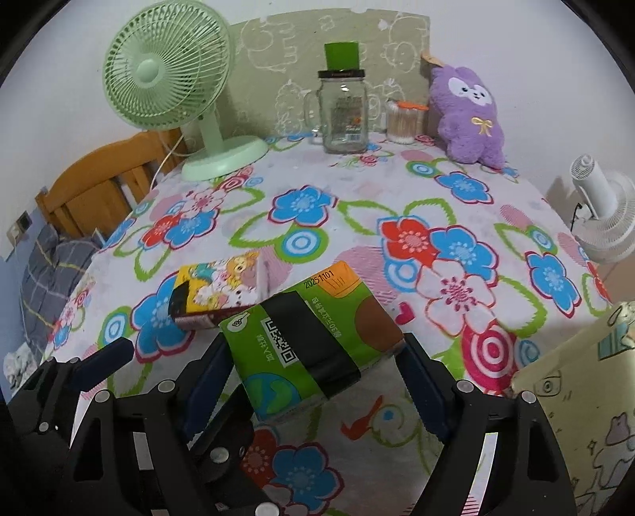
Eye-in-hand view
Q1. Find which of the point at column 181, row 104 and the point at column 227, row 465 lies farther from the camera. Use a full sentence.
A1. Between the point at column 181, row 104 and the point at column 227, row 465, the object deeper in the scene is the point at column 181, row 104.

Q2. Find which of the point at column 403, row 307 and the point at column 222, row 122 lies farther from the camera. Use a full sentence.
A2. Between the point at column 403, row 307 and the point at column 222, row 122, the object deeper in the scene is the point at column 222, row 122.

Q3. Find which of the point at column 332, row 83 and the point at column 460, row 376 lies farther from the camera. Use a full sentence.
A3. Between the point at column 332, row 83 and the point at column 460, row 376, the object deeper in the scene is the point at column 332, row 83.

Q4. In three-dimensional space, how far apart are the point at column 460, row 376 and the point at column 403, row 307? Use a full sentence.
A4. Going straight from the point at column 460, row 376 to the point at column 403, row 307 covers 6.4cm.

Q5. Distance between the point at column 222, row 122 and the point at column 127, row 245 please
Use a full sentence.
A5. As the crow flies, the point at column 222, row 122 to the point at column 127, row 245 is 35.1cm.

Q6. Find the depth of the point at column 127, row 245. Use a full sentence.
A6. Relative to the camera, the point at column 127, row 245 sits at a depth of 26.4cm.

